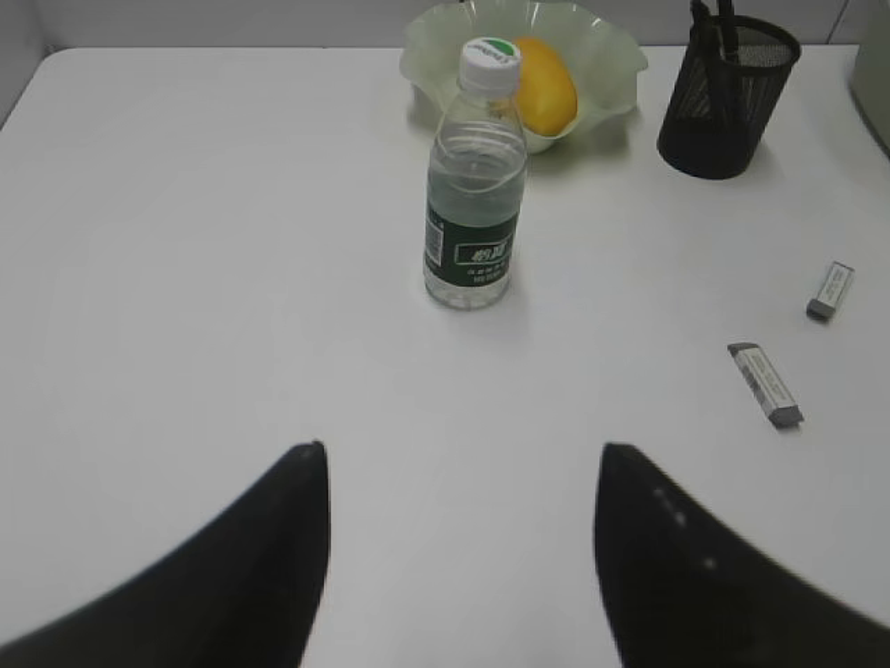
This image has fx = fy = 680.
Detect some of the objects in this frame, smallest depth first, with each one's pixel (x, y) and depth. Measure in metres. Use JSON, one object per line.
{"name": "clear plastic water bottle", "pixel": [477, 163], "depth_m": 0.379}
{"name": "black mesh pen holder", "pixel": [721, 107], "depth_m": 0.522}
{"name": "yellow mango", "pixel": [547, 93], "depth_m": 0.552}
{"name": "pale green bowl", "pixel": [604, 61], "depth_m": 0.613}

